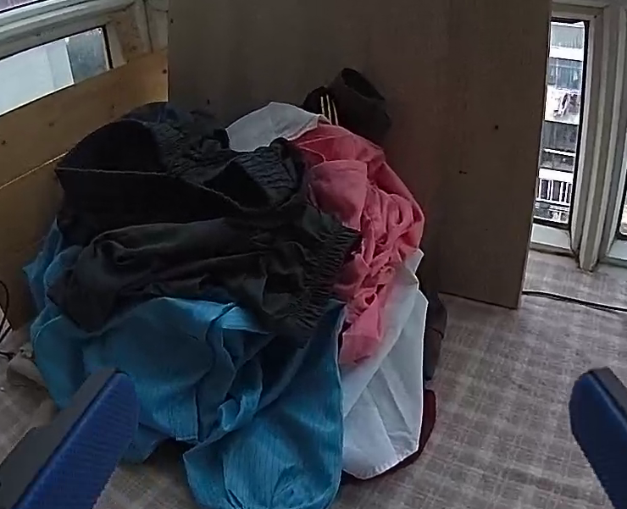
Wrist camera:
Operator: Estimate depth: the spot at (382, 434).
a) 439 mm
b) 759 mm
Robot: a) 439 mm
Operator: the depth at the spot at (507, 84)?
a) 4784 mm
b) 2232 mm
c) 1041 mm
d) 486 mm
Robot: d) 486 mm
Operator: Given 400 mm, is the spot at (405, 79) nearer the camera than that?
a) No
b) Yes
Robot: a) No
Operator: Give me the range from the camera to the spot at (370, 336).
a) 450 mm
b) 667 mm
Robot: a) 450 mm
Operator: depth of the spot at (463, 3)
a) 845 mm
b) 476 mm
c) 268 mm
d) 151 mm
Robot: b) 476 mm
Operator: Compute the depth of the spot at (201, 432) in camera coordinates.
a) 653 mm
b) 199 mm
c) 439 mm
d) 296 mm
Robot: c) 439 mm
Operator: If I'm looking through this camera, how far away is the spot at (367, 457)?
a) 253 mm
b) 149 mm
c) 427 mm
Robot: c) 427 mm
